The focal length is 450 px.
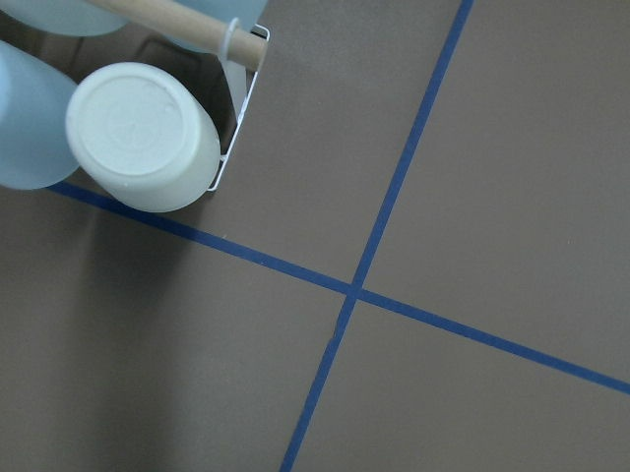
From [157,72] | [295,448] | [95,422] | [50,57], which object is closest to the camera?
[157,72]

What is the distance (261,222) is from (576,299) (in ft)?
0.969

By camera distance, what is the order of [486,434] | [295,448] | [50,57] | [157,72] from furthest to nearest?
[486,434]
[295,448]
[50,57]
[157,72]

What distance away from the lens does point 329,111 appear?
371 millimetres

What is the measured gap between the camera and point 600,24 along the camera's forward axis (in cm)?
40.0

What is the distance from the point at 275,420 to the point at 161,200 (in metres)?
0.232

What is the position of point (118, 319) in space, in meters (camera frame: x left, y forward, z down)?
(0.155, 0.358, 0.067)

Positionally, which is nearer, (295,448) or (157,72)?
(157,72)

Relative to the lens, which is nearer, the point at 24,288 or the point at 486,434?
the point at 24,288

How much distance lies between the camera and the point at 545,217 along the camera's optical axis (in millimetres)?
407

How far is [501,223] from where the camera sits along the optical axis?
0.401 metres

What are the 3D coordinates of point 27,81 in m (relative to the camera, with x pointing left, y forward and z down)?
(0.132, 0.207, -0.070)

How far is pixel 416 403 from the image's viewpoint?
401mm

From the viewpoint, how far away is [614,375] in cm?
42.9

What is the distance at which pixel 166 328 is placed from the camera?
36.4 cm

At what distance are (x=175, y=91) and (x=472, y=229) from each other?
11.19 inches

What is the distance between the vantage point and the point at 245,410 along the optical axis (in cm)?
37.9

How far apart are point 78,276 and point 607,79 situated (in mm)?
480

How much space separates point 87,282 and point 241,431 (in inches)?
6.84

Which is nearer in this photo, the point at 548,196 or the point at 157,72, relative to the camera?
the point at 157,72

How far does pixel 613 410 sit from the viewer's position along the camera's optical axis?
0.432 m

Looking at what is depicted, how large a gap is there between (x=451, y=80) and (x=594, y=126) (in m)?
0.141

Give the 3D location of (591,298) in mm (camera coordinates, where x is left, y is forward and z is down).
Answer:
(-254, 419, 59)
